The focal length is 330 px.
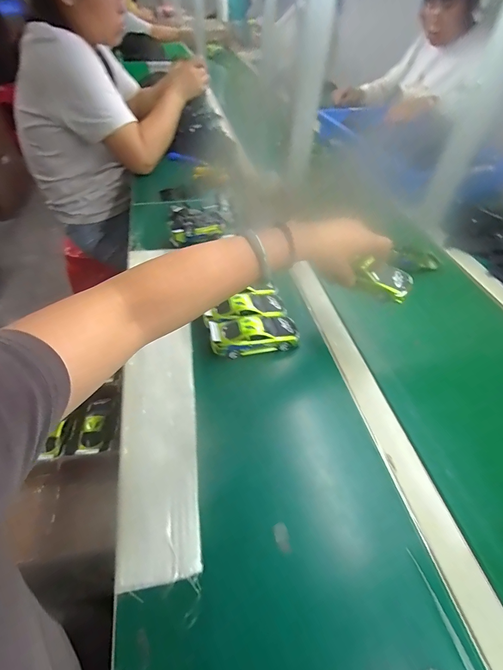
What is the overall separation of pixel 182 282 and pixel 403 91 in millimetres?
1593

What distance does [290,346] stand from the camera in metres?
0.492

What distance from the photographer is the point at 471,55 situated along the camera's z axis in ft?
3.940

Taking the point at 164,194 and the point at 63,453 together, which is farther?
the point at 164,194

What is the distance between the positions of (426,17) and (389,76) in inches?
13.06

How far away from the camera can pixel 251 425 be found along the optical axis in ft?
2.130

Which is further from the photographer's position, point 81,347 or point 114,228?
point 114,228

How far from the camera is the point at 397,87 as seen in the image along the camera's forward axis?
139.3 cm

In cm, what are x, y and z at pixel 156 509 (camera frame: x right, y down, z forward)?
(-9.9, 18.2, 34.6)

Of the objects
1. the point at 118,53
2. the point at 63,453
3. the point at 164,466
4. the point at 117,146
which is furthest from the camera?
the point at 118,53

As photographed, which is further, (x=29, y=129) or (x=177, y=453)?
(x=29, y=129)

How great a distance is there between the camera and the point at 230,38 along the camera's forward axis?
2.193 meters

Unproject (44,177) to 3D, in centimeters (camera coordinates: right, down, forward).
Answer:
(-59.6, -45.5, 95.4)

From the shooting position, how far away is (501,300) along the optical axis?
59.5 cm

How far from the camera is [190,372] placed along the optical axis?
18.52 inches

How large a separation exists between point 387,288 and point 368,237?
0.242 ft

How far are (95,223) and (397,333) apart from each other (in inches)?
35.98

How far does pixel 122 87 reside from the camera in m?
1.008

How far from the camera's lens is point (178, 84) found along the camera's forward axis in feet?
2.834

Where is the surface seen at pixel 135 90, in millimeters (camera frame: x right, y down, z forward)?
(-373, -791, 1069)

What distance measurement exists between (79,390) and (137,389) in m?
0.180

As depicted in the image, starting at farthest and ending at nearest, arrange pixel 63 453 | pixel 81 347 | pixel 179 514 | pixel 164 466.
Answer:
pixel 63 453 → pixel 164 466 → pixel 179 514 → pixel 81 347

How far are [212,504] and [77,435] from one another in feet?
0.919
